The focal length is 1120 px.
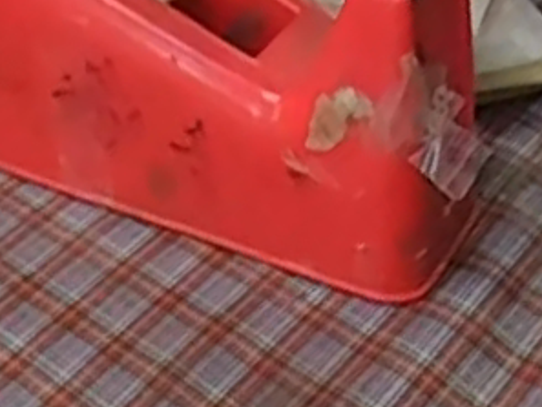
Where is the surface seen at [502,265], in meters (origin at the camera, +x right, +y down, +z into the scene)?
(0.072, 0.019, 0.358)

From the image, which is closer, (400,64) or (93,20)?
(400,64)

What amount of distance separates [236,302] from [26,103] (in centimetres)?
9.7

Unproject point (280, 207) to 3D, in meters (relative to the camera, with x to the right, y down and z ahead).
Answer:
(0.003, 0.001, 0.342)

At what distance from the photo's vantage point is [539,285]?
1.168 feet

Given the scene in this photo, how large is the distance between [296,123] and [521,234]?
9.1 cm

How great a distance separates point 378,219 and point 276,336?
4.7 cm

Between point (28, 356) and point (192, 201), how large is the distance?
0.07 m

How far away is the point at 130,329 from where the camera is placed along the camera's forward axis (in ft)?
1.12

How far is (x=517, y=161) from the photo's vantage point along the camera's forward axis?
15.40 inches

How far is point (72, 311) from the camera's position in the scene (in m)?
0.35

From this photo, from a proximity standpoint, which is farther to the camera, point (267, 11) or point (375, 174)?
point (267, 11)

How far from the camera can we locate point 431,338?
336mm

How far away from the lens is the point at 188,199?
0.36 m

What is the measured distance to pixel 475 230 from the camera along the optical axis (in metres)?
0.37

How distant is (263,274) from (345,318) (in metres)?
0.03

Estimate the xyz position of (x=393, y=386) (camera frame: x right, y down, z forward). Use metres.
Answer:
(0.034, 0.052, 0.325)

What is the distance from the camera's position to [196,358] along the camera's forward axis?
333mm

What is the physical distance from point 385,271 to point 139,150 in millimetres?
86

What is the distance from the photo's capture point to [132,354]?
1.099ft

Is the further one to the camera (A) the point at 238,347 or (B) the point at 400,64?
(A) the point at 238,347
